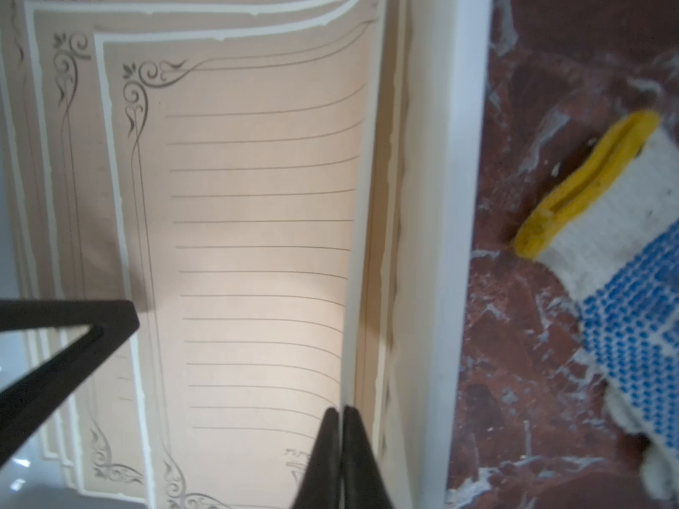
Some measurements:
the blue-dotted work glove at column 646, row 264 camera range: 0.129 metres
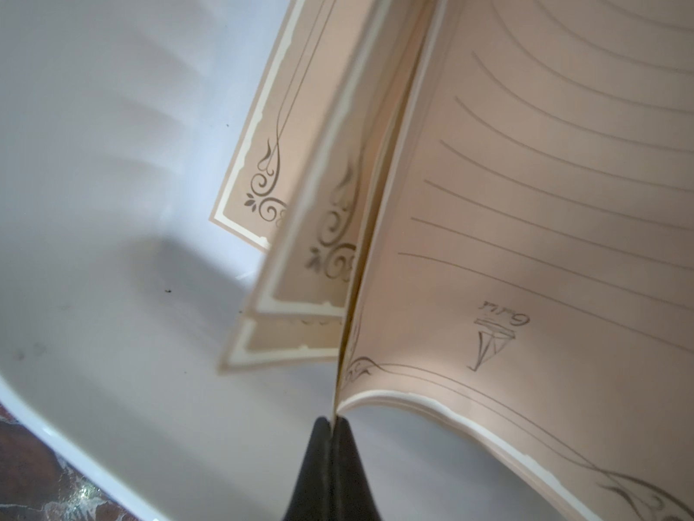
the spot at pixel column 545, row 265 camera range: 0.122 metres
